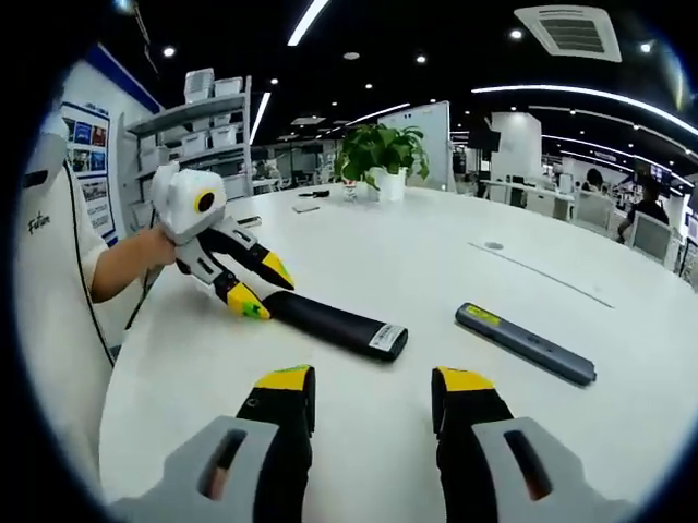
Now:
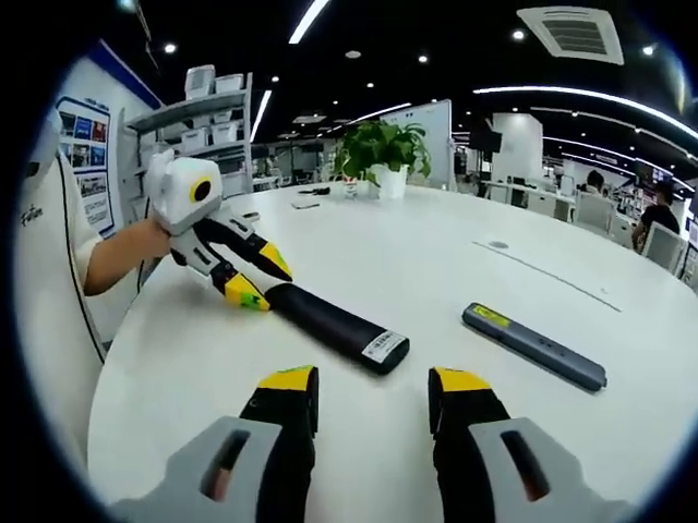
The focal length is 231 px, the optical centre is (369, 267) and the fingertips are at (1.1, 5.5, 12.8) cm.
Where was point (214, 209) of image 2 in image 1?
[217, 220]
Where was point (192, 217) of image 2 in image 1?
[196, 227]
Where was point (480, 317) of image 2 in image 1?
[472, 316]
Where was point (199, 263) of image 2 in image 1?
[202, 272]
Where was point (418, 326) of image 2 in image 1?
[413, 325]
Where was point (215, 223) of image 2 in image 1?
[219, 234]
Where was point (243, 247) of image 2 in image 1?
[246, 257]
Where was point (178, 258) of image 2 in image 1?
[182, 267]
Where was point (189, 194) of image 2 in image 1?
[193, 205]
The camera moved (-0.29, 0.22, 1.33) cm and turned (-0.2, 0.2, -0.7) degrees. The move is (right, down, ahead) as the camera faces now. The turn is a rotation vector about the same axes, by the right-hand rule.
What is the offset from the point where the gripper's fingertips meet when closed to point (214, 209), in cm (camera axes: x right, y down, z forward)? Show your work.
Match in image 1: (217, 220)
Lens distortion: too large to triangulate
Depth by eye ≈ 20.7 cm
Right of the camera ≈ -17.2 cm
Down from the camera ≈ -6.4 cm
From the fingertips = (right, down, depth) - fingertips = (-17.2, -6.4, 20.7) - (1.1, 5.5, 12.8) = (-18.3, -11.9, 7.9) cm
Would closing now pinch that exact spot? no
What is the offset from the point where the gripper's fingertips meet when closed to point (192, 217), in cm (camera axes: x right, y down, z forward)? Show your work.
Match in image 1: (196, 227)
Lens distortion: too large to triangulate
Depth by eye ≈ 17.5 cm
Right of the camera ≈ -17.7 cm
Down from the camera ≈ -5.0 cm
From the fingertips = (right, down, depth) - fingertips = (-17.7, -5.0, 17.5) - (1.1, 5.5, 12.8) = (-18.8, -10.5, 4.7) cm
Would closing now pinch that exact spot? no
